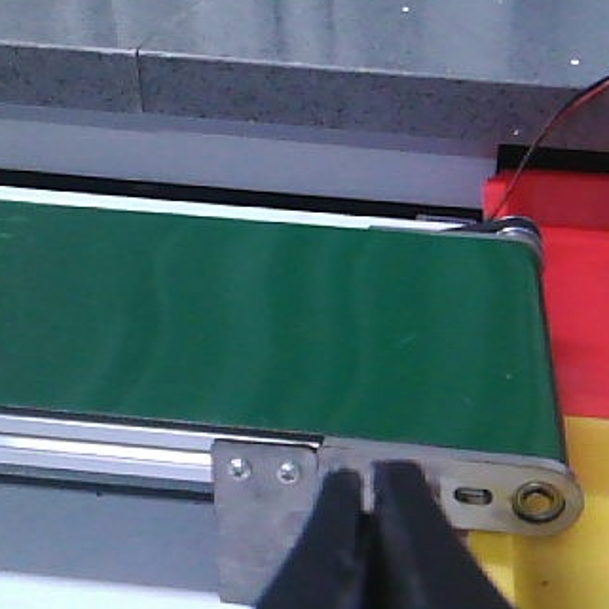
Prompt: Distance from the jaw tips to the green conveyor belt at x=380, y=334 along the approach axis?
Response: 8.6 inches from the fingertips.

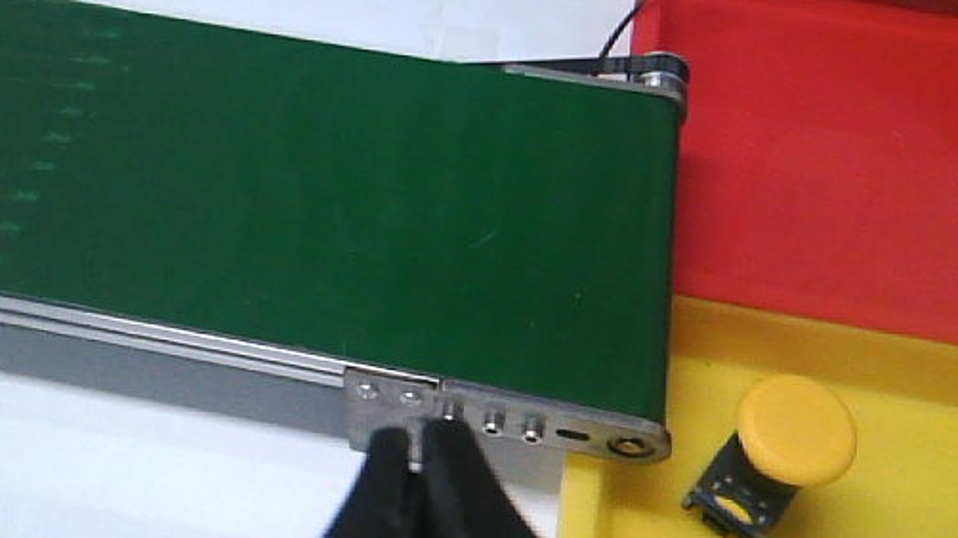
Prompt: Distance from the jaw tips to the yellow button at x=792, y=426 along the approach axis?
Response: 6.7 inches from the fingertips.

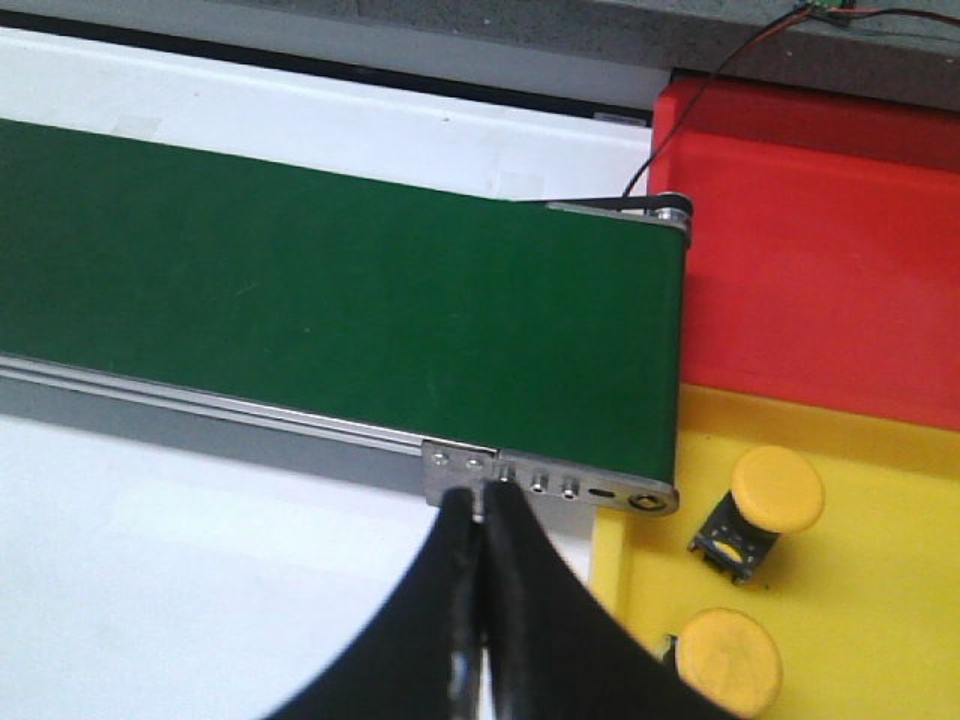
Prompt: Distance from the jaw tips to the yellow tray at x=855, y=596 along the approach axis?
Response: 7.8 inches from the fingertips.

